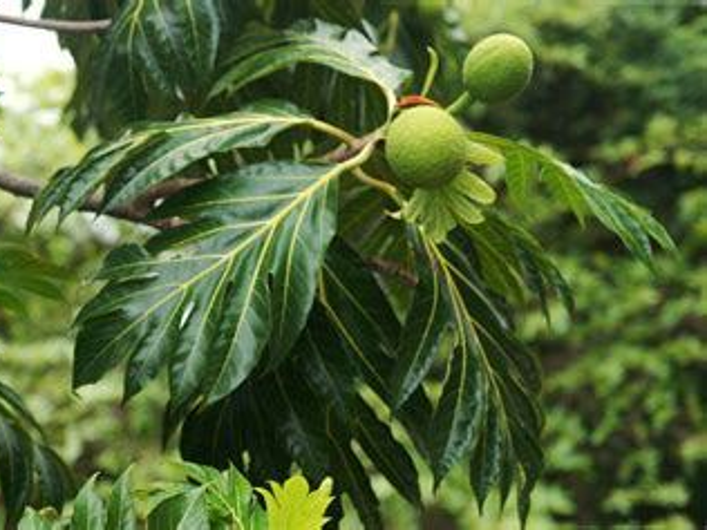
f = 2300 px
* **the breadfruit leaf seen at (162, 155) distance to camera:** 3.20 meters
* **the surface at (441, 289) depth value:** 3.27 meters
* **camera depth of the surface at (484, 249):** 3.49 meters
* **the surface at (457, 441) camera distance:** 3.18 meters
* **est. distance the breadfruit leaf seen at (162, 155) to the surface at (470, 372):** 0.53 meters
